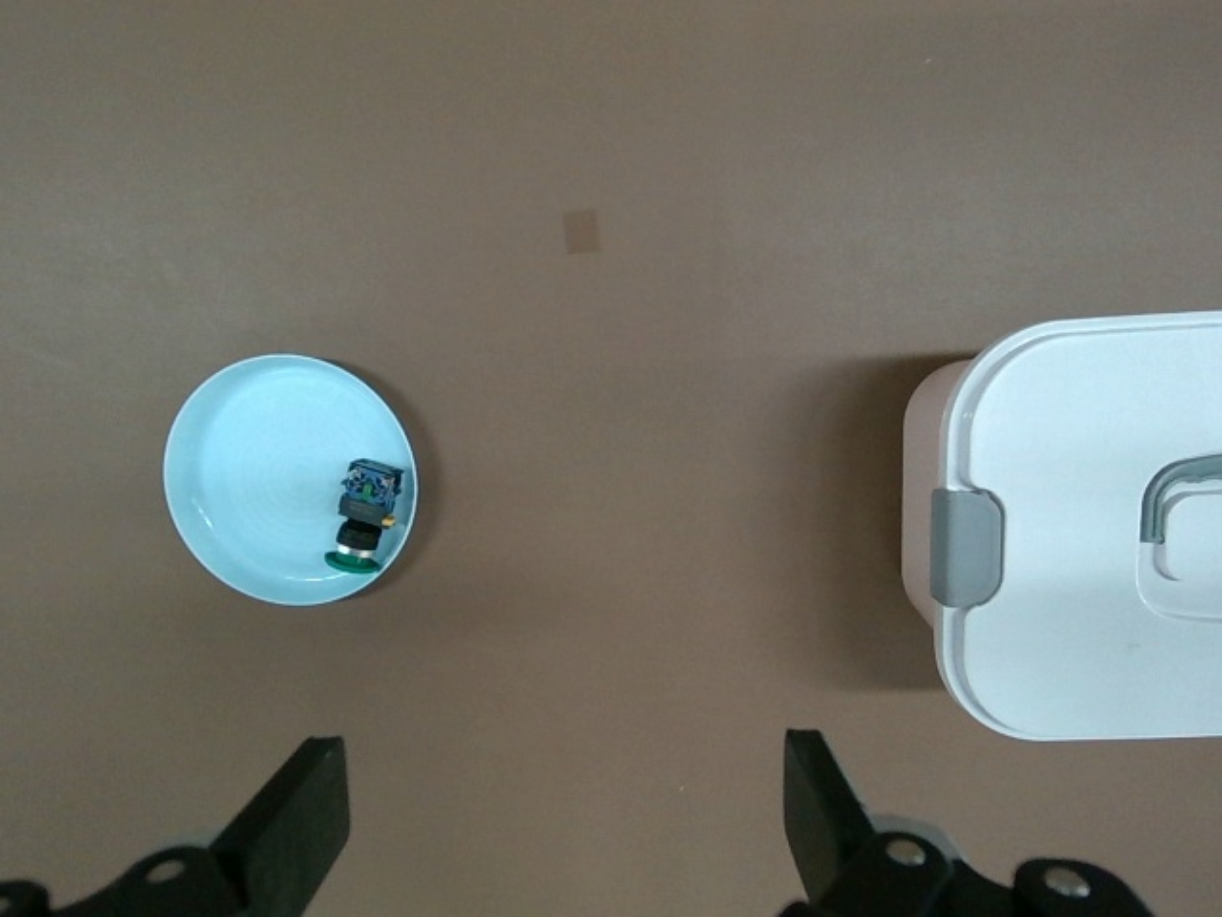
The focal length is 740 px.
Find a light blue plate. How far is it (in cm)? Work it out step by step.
Pixel: (264, 440)
Endpoints: (165, 480), (415, 480)
Size in pixels = 415 - 165 = 250 px
Actual size ≈ 18.4 cm
Depth = focal length * actual size / size in pixels = 740 * 18.4 / 250 = 54.5 cm
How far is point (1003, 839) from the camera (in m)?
0.588
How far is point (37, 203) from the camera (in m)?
0.529
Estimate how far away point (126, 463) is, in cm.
55.6
